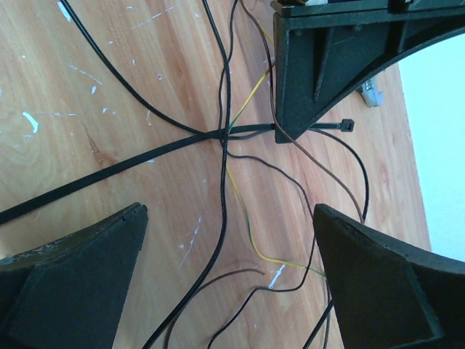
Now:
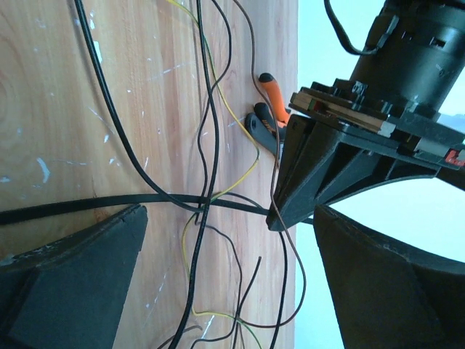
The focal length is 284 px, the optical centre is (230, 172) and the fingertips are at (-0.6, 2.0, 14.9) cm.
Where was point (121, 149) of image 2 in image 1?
[113, 98]
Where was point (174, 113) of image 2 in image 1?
[177, 56]
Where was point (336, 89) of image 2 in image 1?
out of view
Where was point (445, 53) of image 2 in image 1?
out of view
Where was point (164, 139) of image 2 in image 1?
[168, 83]
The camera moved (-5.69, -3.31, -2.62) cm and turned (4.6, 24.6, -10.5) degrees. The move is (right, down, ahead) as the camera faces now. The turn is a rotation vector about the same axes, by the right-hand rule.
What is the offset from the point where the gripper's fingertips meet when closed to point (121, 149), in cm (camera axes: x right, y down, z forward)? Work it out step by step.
Match in image 1: (113, 98)
Lens distortion: small
Without the rotation = (113, 98) rotated by (-4.6, -24.6, 10.5) degrees = (-46, 63)
Parallax in x = -46 - 121 = -167 px
Pixels from centre = -46 - 230 = -276 px
Depth = (focal length * move right - pixels from centre * move ahead) / parallax = (284 * (-5.69) - (-276) * (-2.62)) / (-167) = (-1615.96 - 723.12) / (-167) = -2339.08 / (-167) = 14.0 cm
Right of the camera = (x - centre x) * depth / focal length = (121 - 230) * 14.0 / 284 = -5.4 cm
Down from the camera = (y - centre y) * depth / focal length = (149 - 172) * 14.0 / 284 = -1.1 cm
From the fingertips = (right, down, depth) - fingertips = (-5.4, -1.1, 14.0) - (-0.6, 2.0, 14.9) = (-4.8, -3.1, -0.9) cm
Between the fingers? no
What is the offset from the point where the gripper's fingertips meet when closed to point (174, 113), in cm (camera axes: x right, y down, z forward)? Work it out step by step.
Match in image 1: (177, 56)
Lens distortion: small
Without the rotation = (177, 56) rotated by (-4.6, -24.6, 10.5) degrees = (61, 43)
Parallax in x = 61 - 174 = -113 px
Pixels from centre = 61 - 230 = -169 px
Depth = (focal length * move right - pixels from centre * move ahead) / parallax = (284 * (-5.69) - (-169) * (-2.62)) / (-113) = (-1615.96 - 442.78) / (-113) = -2058.74 / (-113) = 18.2 cm
Right of the camera = (x - centre x) * depth / focal length = (174 - 230) * 18.2 / 284 = -3.6 cm
Down from the camera = (y - centre y) * depth / focal length = (113 - 172) * 18.2 / 284 = -3.8 cm
From the fingertips = (right, down, depth) - fingertips = (-3.6, -3.8, 18.2) - (-0.6, 2.0, 14.9) = (-3.0, -5.8, 3.3) cm
Between the fingers? no
